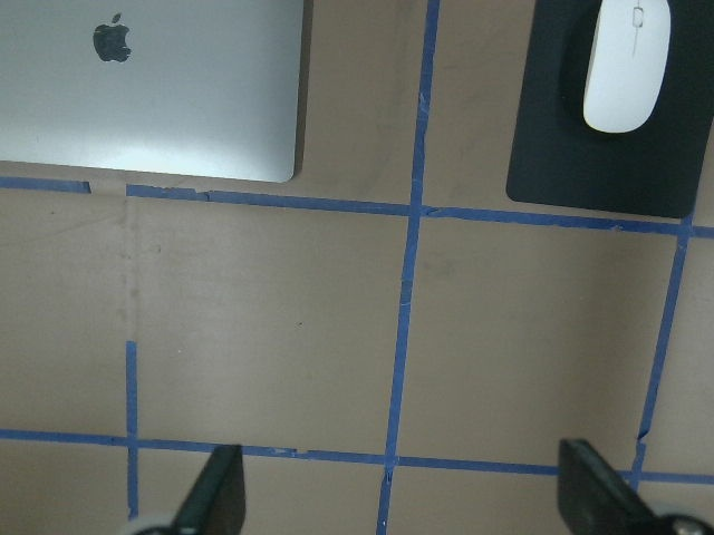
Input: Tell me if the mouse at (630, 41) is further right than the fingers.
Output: yes
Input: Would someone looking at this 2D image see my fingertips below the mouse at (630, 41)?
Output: yes
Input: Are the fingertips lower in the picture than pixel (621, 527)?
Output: no
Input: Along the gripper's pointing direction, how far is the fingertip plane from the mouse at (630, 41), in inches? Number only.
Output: 10.5
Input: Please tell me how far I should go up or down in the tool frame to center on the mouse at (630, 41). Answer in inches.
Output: up 8.1
